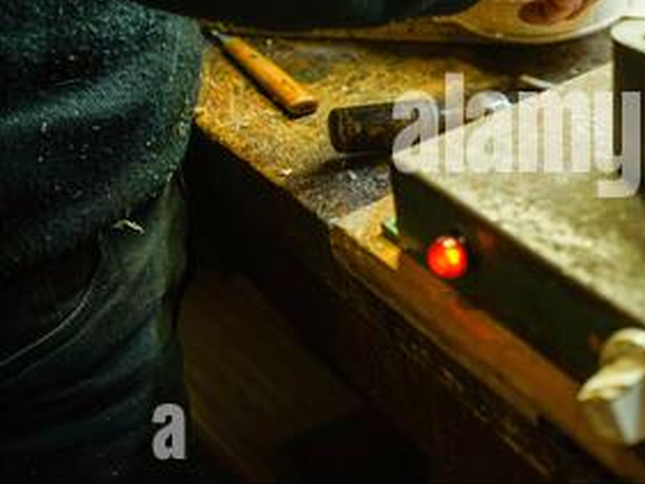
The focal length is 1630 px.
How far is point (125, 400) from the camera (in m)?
1.175
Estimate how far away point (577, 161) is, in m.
1.015
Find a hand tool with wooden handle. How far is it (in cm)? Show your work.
Pixel: (269, 76)
Opposite edges: (210, 33), (311, 113)
Size in the image = sqrt((311 - 210)**2 + (113 - 33)**2) = 129 px
Physical size ~ 10.0 cm
Distance = focal length * physical size / size in the image = 1630 * 10.0 / 129 = 126.4 cm
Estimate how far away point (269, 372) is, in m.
1.748
